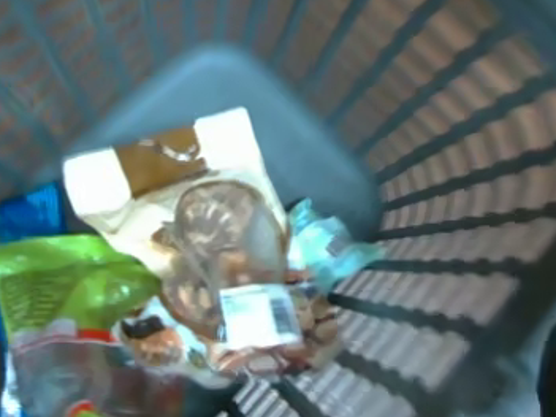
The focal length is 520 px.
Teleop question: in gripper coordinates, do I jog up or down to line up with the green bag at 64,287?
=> Down.
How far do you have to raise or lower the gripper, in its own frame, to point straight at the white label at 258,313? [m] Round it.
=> 0.15 meters down.
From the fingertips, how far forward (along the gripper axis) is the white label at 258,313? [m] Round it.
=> 0.19 meters.
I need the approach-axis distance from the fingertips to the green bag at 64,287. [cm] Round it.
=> 21 centimeters.
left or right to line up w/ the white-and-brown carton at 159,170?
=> Left.
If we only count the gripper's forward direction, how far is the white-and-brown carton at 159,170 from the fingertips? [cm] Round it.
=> 30 centimeters.
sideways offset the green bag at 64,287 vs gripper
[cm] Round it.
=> 14 centimeters left.
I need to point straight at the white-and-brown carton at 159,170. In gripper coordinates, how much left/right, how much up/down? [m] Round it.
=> 0.08 meters left, 0.11 meters down.
